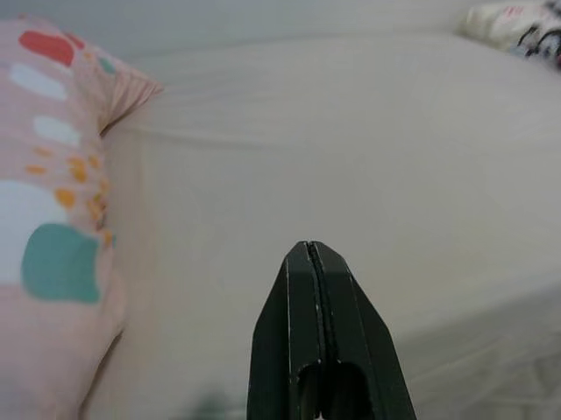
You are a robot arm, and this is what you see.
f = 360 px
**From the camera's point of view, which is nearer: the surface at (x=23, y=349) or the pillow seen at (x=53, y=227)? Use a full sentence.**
Of the surface at (x=23, y=349) and the pillow seen at (x=53, y=227), the one in front from the camera's view is the surface at (x=23, y=349).

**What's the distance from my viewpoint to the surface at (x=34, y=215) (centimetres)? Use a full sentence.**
The distance from the camera to the surface at (x=34, y=215) is 21.8 centimetres.

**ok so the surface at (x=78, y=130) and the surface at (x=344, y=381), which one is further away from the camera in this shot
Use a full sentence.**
Between the surface at (x=78, y=130) and the surface at (x=344, y=381), the greater distance from the camera belongs to the surface at (x=78, y=130).

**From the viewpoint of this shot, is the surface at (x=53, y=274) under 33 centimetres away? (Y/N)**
Y

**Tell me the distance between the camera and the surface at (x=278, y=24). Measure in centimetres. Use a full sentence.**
Seen from the camera, the surface at (x=278, y=24) lies at a depth of 84.4 centimetres.

